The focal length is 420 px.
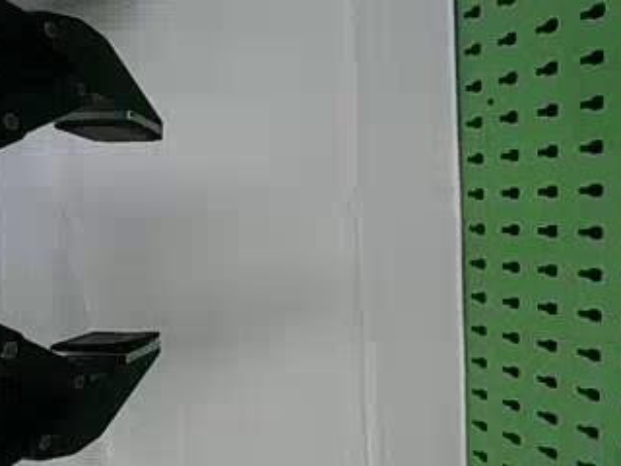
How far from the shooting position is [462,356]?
0.615m

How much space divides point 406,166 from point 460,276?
0.198 m

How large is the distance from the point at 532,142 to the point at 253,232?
1.224 ft

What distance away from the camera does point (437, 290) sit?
573 millimetres

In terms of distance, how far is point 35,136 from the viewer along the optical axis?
0.293 m

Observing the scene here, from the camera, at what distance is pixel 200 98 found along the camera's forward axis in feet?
1.186

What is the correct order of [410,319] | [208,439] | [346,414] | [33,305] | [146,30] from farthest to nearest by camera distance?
[410,319] > [346,414] > [208,439] > [146,30] > [33,305]

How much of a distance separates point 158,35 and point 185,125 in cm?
7.1

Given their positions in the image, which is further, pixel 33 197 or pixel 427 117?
pixel 427 117

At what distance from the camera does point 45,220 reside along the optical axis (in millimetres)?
297

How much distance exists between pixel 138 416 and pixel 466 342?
0.460m

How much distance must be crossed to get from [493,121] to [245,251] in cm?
38.6

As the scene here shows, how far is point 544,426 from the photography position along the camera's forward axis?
0.527m

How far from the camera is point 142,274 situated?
13.16 inches

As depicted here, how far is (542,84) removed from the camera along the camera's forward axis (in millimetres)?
496

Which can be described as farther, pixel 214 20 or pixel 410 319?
pixel 410 319

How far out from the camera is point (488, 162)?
56.2cm

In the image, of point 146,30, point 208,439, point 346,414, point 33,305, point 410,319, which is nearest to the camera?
point 33,305

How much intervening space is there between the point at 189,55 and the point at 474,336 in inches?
20.35

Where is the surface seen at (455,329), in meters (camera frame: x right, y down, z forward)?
(0.213, 0.142, 0.603)

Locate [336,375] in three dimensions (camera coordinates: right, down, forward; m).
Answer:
(0.029, 0.159, 0.463)

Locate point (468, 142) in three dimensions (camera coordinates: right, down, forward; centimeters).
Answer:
(22.5, -12.9, 58.2)

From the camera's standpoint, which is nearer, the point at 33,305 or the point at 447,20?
the point at 33,305
